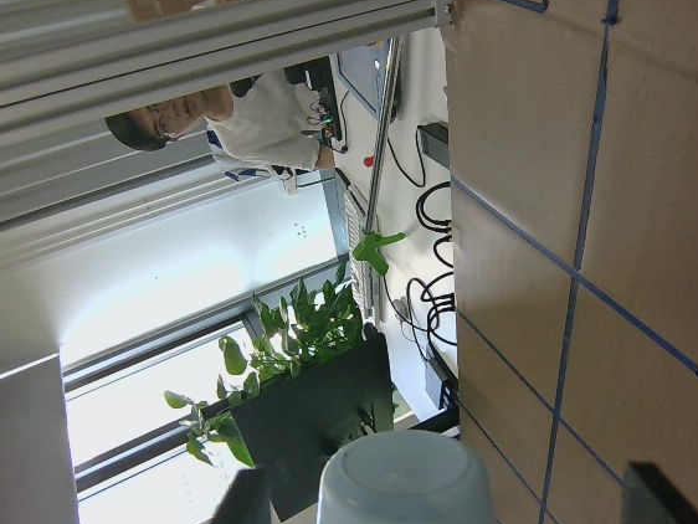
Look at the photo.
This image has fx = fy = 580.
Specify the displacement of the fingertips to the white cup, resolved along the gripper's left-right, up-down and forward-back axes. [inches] left 0.4 inches / down 0.9 inches / forward 1.3 inches
